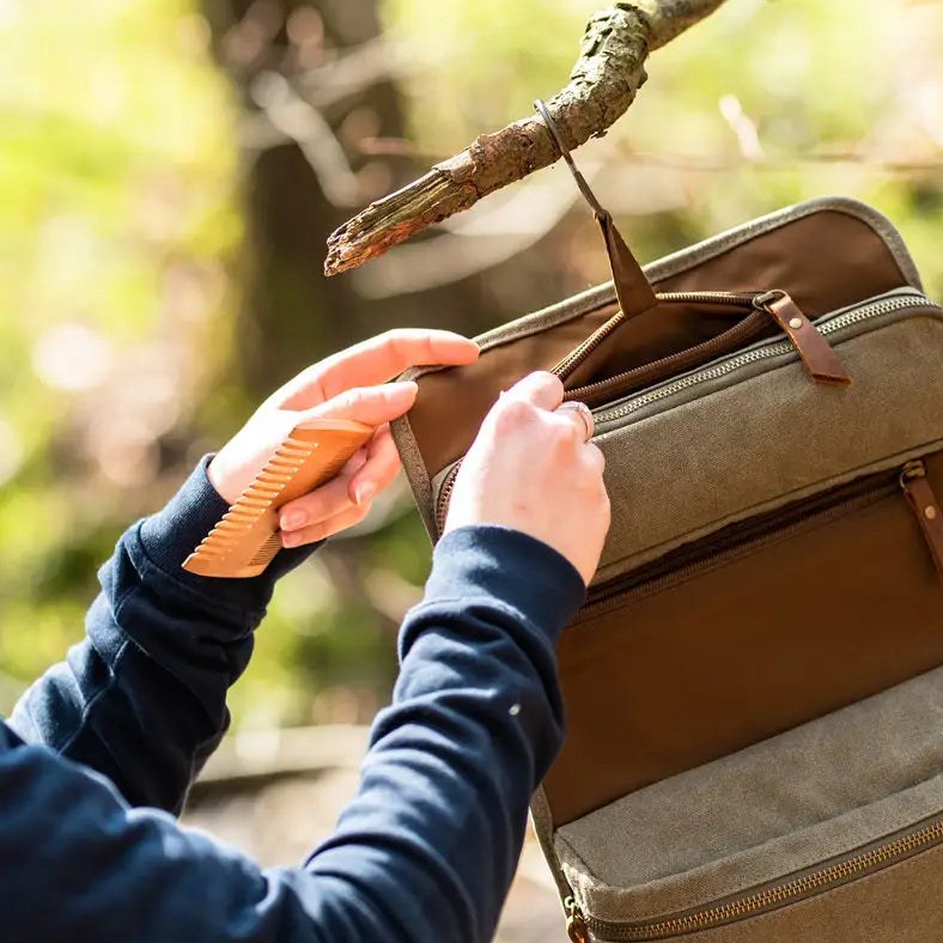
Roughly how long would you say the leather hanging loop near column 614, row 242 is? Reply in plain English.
End to end, the leather hanging loop near column 614, row 242 spans about 0.12 meters.

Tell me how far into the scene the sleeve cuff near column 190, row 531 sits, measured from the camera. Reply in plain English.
Measured from the camera, the sleeve cuff near column 190, row 531 is 1.23 meters away.

